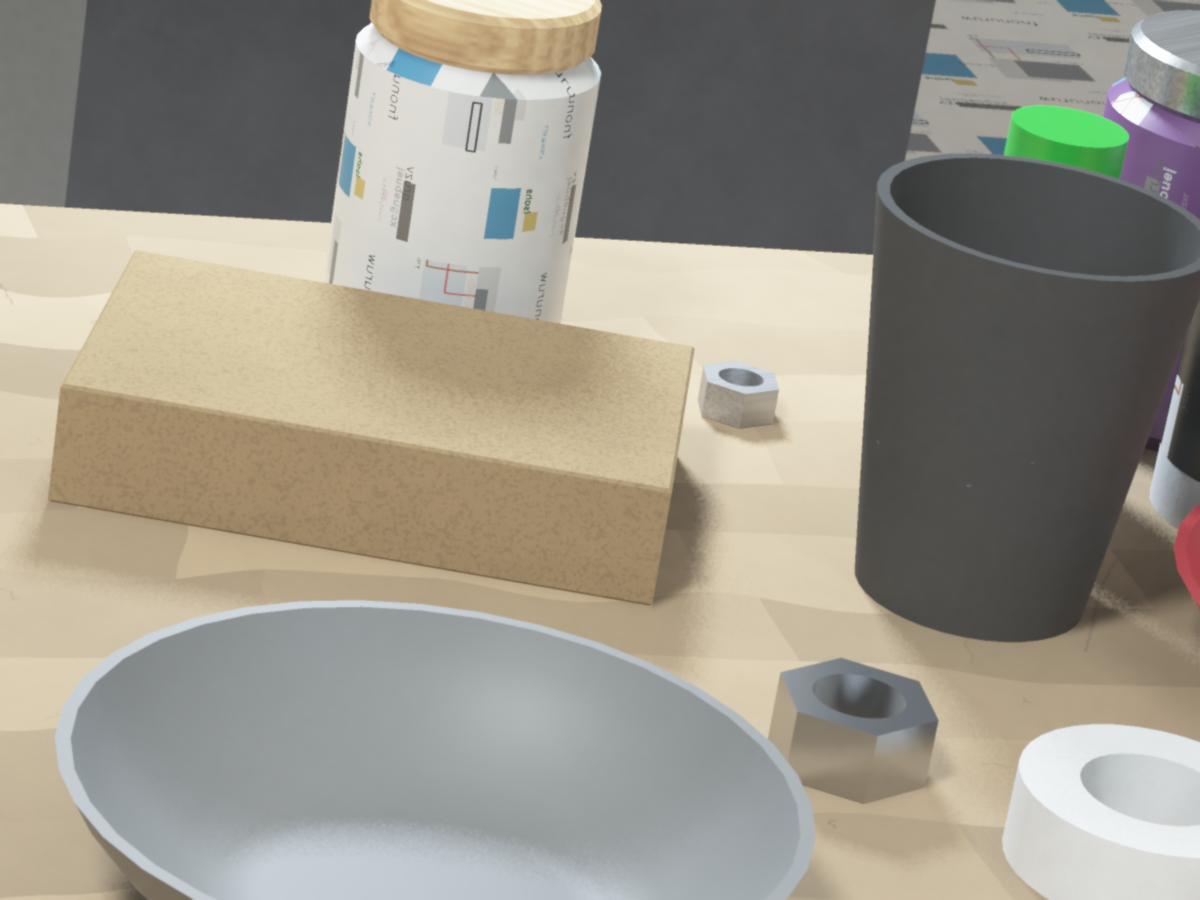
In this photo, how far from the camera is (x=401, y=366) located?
1.00 meters

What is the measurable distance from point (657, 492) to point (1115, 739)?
0.13 metres

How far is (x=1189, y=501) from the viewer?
1.05m

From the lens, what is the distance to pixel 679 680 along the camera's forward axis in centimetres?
85.7

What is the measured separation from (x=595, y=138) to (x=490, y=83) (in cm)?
106.9

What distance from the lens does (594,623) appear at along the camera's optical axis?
3.129 ft

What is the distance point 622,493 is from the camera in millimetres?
956

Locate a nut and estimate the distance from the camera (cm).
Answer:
(854, 729), 88.6 cm

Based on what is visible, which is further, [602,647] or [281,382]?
[281,382]

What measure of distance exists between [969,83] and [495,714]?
2787mm

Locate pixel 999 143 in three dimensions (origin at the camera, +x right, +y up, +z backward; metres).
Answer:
(0.337, 0.259, -3.461)

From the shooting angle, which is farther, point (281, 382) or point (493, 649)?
point (281, 382)

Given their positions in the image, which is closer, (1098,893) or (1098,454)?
(1098,893)

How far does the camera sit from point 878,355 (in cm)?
96.8

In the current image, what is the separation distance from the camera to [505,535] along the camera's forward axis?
0.96 metres

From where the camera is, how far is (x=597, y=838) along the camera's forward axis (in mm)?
843

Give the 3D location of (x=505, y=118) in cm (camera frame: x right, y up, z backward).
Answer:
(-2.4, 8.4, -103.3)

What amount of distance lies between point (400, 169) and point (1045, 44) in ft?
9.06
